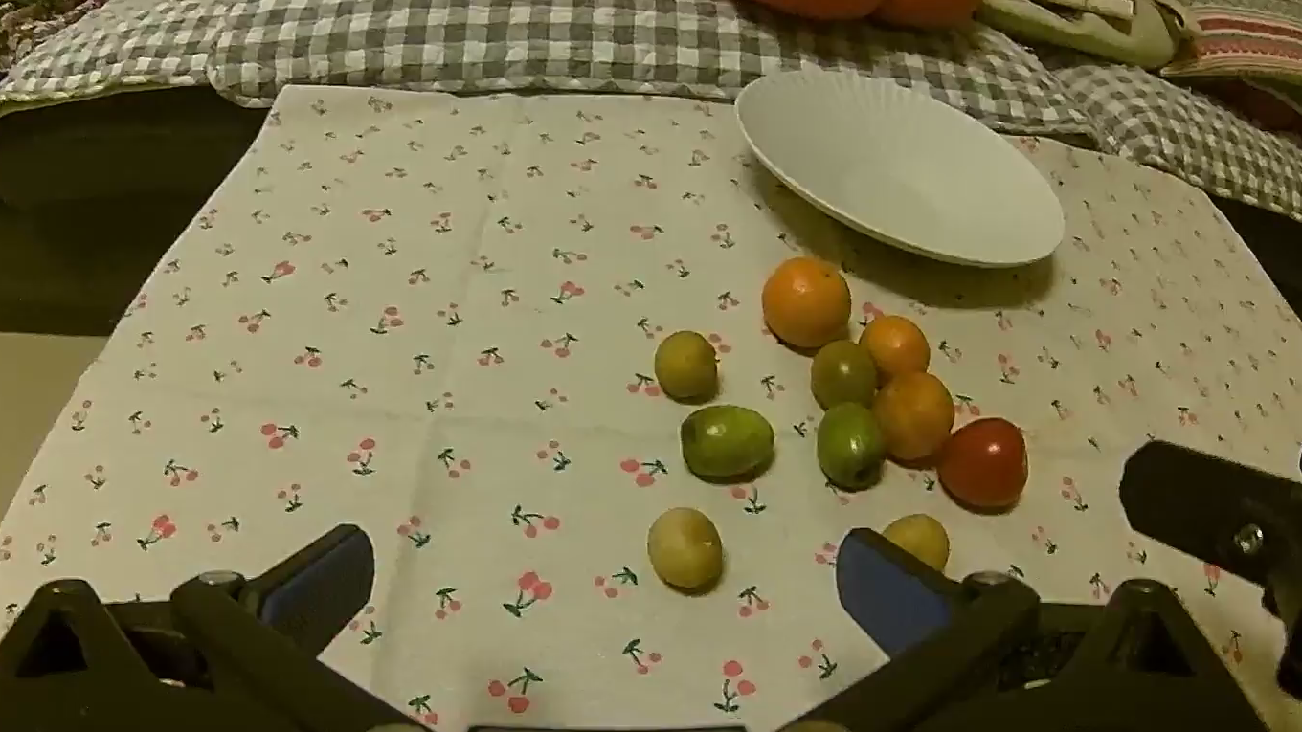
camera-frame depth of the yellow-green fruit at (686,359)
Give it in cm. Somewhere near 28.3 cm.
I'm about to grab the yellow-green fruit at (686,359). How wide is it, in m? I'd put it at 0.025 m.
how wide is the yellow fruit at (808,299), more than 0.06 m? no
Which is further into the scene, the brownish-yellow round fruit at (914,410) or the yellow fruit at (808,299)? That's the yellow fruit.
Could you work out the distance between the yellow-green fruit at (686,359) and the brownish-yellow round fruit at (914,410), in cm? That's roughly 9.3 cm.
